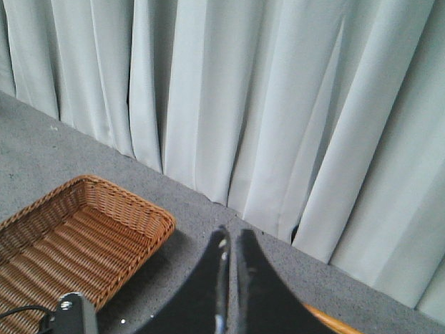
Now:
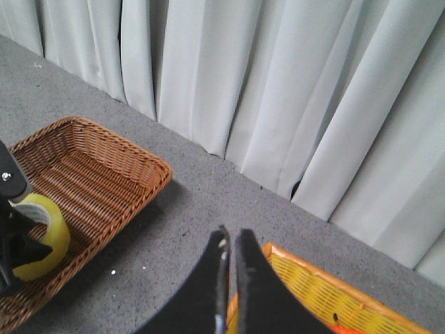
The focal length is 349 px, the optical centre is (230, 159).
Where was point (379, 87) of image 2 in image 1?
[358, 137]
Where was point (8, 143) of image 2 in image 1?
[26, 202]
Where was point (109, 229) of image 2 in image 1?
[117, 280]
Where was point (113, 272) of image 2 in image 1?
[123, 321]
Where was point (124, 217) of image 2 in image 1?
[130, 268]
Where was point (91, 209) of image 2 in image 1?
[100, 262]
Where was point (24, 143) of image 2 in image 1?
[40, 202]
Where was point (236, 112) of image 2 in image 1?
[234, 163]
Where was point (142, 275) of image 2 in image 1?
hidden
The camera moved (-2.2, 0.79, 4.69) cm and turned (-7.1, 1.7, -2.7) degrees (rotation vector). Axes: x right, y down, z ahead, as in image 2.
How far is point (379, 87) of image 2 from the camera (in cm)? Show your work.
Same point in image 1: (358, 137)
Lens distortion: small
Without the rotation = (358, 137) rotated by (7.1, -1.7, 2.7) degrees = (350, 99)
Disparity in x = 350 − 379 = -29 px
Pixels from centre = 350 − 230 = 120 px
Depth = (focal length × move right − pixels from centre × move ahead) ÷ disparity = (349 × (-2.2) − 120 × 4.69) ÷ (-29) = (-767.8 − 562.8) ÷ (-29) = -1330.6 ÷ (-29) = 45.9 cm
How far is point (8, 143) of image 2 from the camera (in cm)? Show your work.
Same point in image 1: (26, 202)
Lens distortion: small
Without the rotation = (26, 202) rotated by (7.1, -1.7, 2.7) degrees = (12, 149)
Disparity in y = 149 − 143 = 6 px, too small to triangulate
Depth ≈ 65.5 cm
